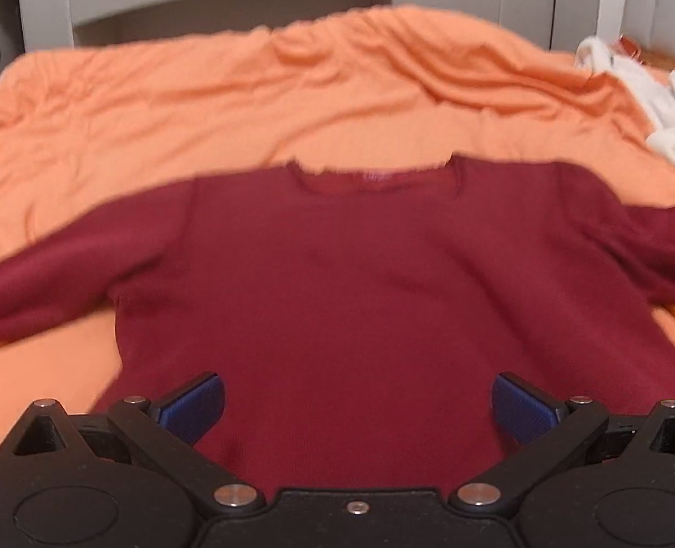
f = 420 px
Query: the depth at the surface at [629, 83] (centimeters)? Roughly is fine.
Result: 55 cm
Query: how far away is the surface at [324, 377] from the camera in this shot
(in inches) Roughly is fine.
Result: 8 in
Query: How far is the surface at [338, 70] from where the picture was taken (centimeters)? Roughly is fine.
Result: 68 cm
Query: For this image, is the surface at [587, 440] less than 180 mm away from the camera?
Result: yes
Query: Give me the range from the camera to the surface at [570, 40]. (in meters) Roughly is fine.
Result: 1.45 m
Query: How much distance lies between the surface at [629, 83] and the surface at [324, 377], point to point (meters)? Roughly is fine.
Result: 0.75 m
